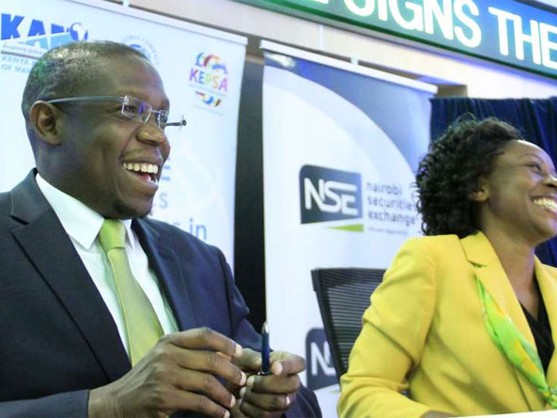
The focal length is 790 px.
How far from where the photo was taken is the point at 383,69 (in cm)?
376

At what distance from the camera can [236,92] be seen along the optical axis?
3050 millimetres

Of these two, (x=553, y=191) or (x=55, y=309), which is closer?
(x=55, y=309)

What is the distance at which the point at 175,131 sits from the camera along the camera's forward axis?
2.79 metres

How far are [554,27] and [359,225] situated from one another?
1.19m

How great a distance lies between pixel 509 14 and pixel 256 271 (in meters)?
1.53

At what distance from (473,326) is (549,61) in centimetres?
207

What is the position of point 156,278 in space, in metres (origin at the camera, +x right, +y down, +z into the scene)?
(-0.21, 0.12, 1.37)

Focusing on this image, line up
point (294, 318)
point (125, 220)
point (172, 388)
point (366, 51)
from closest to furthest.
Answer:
point (172, 388)
point (125, 220)
point (294, 318)
point (366, 51)

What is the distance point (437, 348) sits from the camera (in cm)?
178

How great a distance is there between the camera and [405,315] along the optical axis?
1.77m

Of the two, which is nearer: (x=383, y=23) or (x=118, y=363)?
(x=118, y=363)

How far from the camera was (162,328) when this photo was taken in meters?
1.29

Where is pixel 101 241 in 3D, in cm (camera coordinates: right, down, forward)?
(-30, 6, 134)

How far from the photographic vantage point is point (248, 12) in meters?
3.31

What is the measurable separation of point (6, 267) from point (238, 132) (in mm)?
2010

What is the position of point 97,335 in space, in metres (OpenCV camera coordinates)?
(-0.27, 0.19, 1.18)

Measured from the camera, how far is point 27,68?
2510mm

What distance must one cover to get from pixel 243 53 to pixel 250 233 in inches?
27.9

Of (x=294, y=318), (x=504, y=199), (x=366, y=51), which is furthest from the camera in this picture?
(x=366, y=51)

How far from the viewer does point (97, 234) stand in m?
1.34

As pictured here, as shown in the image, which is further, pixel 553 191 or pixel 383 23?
pixel 383 23

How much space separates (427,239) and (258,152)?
1.37 m
